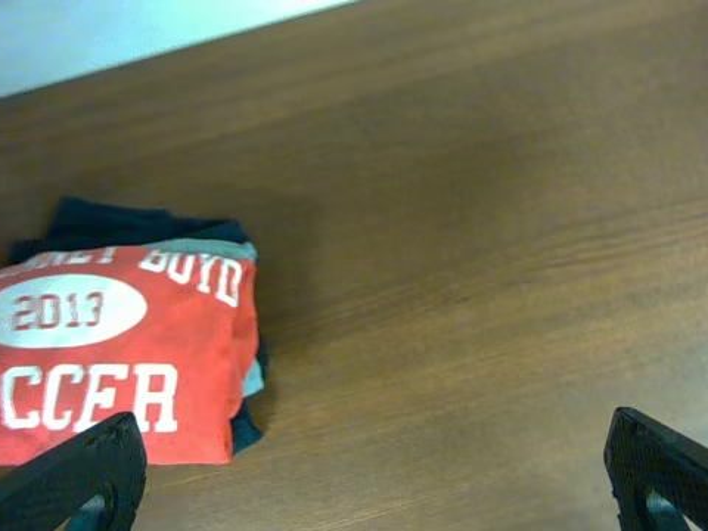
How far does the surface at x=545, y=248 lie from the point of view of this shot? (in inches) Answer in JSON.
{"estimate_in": 19.2}
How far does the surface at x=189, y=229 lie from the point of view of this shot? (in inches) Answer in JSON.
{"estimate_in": 21.0}
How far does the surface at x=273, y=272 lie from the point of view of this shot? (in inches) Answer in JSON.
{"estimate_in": 20.5}
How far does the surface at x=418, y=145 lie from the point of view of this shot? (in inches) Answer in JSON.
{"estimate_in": 21.4}
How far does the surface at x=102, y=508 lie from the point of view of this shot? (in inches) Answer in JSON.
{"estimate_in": 3.4}
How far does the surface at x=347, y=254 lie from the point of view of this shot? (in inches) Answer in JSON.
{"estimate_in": 20.3}
